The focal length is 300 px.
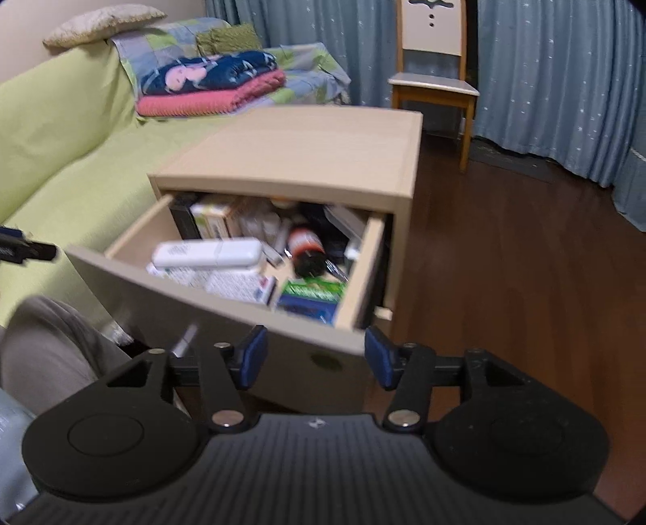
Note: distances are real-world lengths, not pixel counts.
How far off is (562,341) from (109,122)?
1.703 metres

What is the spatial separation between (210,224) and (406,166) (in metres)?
0.289

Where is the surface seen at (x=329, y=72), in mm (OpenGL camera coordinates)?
(59, 979, -1367)

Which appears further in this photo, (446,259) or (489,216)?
(489,216)

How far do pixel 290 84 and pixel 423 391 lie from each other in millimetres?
1354

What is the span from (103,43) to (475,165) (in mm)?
1769

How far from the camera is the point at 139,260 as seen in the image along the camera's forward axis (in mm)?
382

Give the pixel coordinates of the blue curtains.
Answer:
(557, 80)

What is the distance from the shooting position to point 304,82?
1.209 m

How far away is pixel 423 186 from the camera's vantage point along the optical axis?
1192 mm

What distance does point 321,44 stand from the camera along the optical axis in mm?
1312

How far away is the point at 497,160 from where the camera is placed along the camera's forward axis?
4.393ft

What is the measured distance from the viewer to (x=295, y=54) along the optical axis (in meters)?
1.347

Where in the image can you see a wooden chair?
(434, 76)

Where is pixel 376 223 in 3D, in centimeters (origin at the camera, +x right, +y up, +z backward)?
(6.8, 4.1, -34.4)

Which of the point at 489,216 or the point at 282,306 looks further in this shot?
the point at 489,216

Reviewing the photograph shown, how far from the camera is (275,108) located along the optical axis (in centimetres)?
62.9

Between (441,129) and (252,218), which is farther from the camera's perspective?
(441,129)

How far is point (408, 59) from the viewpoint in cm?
127.1
